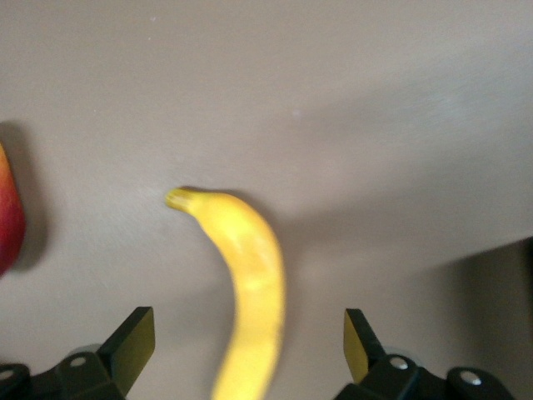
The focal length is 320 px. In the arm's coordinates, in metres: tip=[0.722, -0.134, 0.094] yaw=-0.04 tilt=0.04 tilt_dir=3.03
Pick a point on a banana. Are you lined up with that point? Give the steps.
Banana: pixel (243, 237)
Going straight down, the gripper lands at: (257, 287)
Error right in the picture ~ -0.008 m
Error up in the picture ~ 0.035 m
Picture right, in the arm's axes = (cos(yaw), sin(yaw)) = (cos(-0.04), sin(-0.04)) = (0.999, -0.040)
Picture up, in the arm's axes = (-sin(yaw), cos(yaw)) = (0.040, 0.999)
Move = error right * picture right + error up * picture up = -0.008 * (0.999, -0.040) + 0.035 * (0.040, 0.999) = (-0.007, 0.035) m
Goal = tip + move = (0.722, -0.134) + (-0.007, 0.035) = (0.715, -0.099) m
Distance to move = sqrt((-0.007)**2 + 0.035**2) = 0.036 m
Lined up (within 0.02 m)? 0.036 >= 0.02, so no
